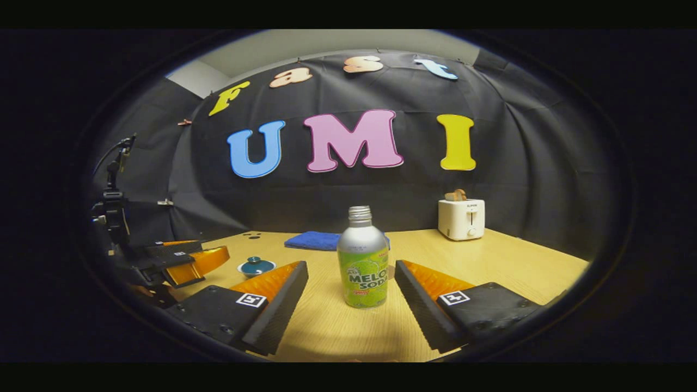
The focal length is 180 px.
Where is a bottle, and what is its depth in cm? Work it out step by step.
Location: (363, 261)
Edges: (337, 257), (389, 257)
Apparent size = 389 − 337 = 52 px
Actual size ≈ 6.3 cm
Distance from the camera = focal length × actual size ÷ apparent size = 180 × 6.3 ÷ 52 = 21.8 cm
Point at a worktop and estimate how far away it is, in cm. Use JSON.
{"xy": [490, 261], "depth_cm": 30.5}
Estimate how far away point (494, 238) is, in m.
0.45
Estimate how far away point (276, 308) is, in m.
0.07
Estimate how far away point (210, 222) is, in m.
0.76
